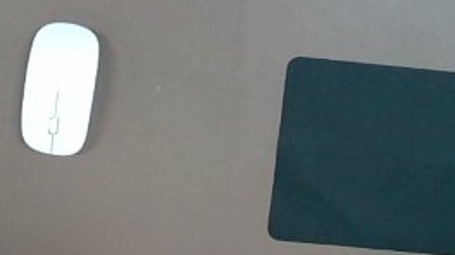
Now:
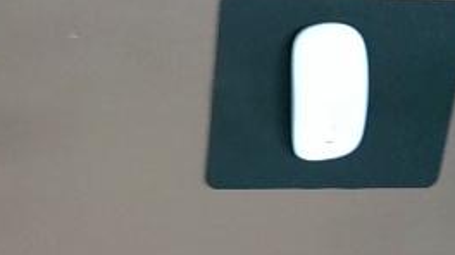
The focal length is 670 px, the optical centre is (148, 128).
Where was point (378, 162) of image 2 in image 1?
[435, 228]
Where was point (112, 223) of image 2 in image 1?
out of view
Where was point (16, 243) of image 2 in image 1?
out of view
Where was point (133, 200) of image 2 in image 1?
[200, 244]
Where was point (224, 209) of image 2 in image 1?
out of view
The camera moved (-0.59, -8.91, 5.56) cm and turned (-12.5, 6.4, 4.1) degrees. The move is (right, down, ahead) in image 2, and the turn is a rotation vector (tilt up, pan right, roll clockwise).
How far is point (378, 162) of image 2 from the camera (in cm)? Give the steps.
In image 1: (435, 228)
Lens distortion: small
With the camera's turn undone = (435, 228) rotated by (12.5, -6.4, -4.1) degrees = (350, 63)
Disparity in y = 63 - 162 = -99 px
Pixels from centre = 63 - 128 = -65 px
Depth = (focal length * move down - pixels from centre * move ahead) / disparity = (670 * (-8.91) - (-65) * 5.56) / (-99) = (-5969.7 - (-361.4)) / (-99) = -5608.3 / (-99) = 56.6 cm
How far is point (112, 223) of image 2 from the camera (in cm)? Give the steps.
In image 1: out of view, so can't triangulate
Depth by eye ~ 55.6 cm
